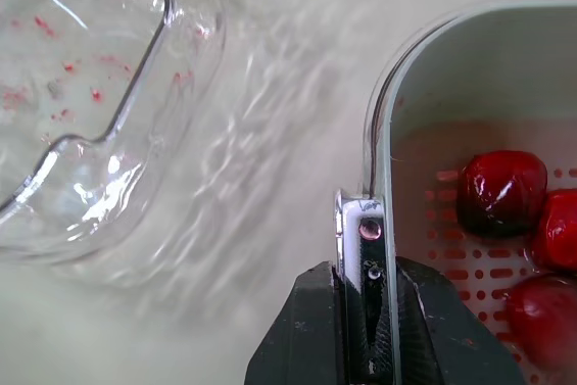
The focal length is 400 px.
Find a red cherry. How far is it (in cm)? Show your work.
Pixel: (502, 184)
Opposite edges: (457, 191), (545, 197)
Span in pixels = sqrt((545 - 457)^2 + (197 - 191)^2) = 88 px
Real span ≈ 3.0 cm
Depth = focal length * real span / span in pixels = 400 * 3.0 / 88 = 13.6 cm
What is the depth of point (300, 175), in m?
0.18
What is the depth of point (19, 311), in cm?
16.7
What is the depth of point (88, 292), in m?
0.17
